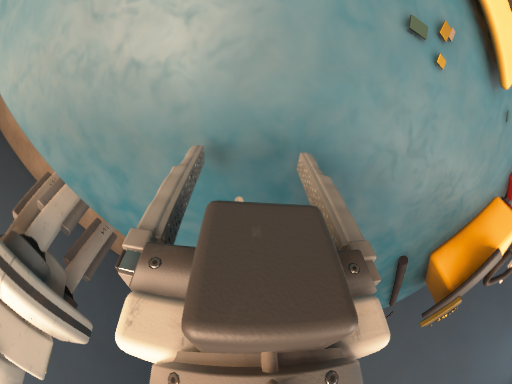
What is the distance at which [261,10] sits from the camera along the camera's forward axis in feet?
0.363

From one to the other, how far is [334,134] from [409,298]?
151.8 cm

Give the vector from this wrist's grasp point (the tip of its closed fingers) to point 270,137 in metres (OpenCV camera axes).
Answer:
(0.017, -0.021, 0.012)

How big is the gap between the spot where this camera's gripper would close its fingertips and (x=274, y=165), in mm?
36

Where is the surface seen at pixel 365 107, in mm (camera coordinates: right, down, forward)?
(105, -81, 158)

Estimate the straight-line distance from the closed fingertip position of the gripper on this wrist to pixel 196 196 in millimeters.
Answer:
86

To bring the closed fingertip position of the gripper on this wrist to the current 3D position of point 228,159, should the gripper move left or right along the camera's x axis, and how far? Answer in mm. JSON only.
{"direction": "left", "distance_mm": 23}

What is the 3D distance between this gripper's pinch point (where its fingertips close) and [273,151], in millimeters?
30

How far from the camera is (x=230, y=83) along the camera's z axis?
148mm

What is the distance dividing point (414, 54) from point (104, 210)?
42.3cm

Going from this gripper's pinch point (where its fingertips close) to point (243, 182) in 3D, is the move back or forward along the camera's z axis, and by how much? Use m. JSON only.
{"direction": "forward", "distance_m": 0.040}

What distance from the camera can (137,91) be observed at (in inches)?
5.65

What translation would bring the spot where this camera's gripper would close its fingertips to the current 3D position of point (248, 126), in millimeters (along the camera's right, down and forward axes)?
(-3, -29, 5)

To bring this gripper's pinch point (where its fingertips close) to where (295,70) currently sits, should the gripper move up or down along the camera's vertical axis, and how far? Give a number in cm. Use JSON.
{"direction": "up", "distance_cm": 7.2}

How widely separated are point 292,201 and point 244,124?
0.102 metres

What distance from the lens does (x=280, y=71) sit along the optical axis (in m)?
0.143

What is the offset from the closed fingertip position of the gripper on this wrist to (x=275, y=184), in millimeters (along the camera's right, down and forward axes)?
(24, 22, 42)

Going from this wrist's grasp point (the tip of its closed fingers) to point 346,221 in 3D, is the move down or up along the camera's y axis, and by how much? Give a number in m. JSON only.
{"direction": "down", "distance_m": 0.045}

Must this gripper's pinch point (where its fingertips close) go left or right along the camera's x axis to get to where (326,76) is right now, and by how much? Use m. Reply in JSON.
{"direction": "right", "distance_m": 0.064}

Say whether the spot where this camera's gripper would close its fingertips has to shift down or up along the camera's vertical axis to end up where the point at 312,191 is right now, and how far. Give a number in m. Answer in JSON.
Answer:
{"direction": "down", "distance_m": 0.029}
